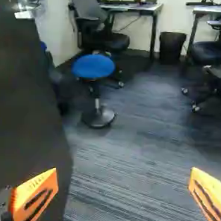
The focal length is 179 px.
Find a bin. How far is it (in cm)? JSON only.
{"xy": [172, 46], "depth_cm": 250.3}
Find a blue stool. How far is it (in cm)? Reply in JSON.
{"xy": [92, 66], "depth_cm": 133.5}
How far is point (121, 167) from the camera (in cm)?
130.2
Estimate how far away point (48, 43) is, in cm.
220.3
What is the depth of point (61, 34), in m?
2.382
